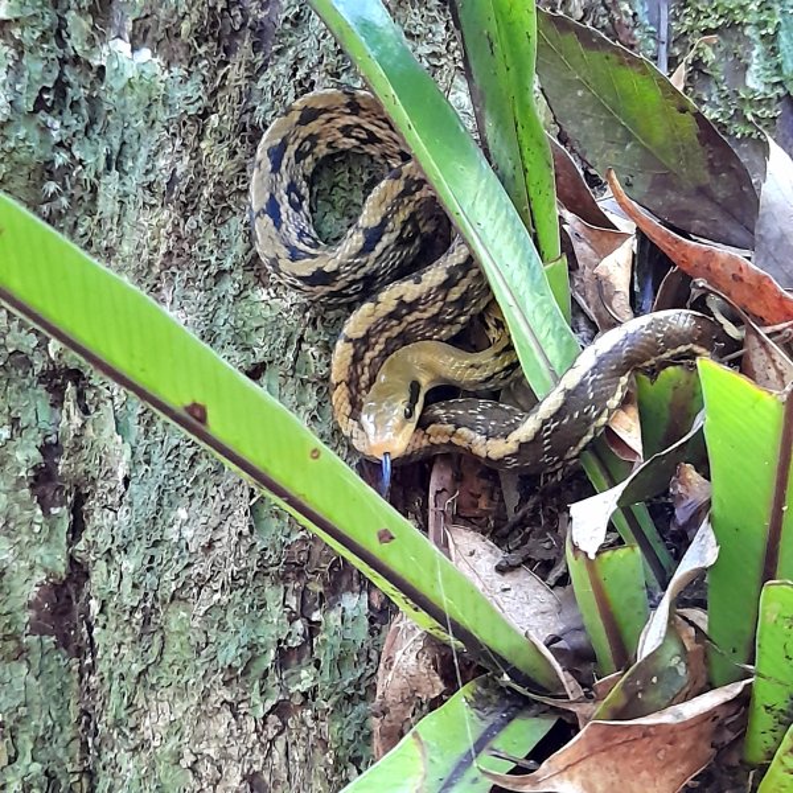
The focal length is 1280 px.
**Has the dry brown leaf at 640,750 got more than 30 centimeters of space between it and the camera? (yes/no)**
Yes.

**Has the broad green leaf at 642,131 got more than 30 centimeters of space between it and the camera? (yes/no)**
Yes.

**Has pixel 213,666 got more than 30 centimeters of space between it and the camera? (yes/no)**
Yes.

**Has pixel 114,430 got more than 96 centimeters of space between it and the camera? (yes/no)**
No.

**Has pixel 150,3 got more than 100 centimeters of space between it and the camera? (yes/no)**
No.

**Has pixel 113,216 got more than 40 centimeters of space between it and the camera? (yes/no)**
Yes.

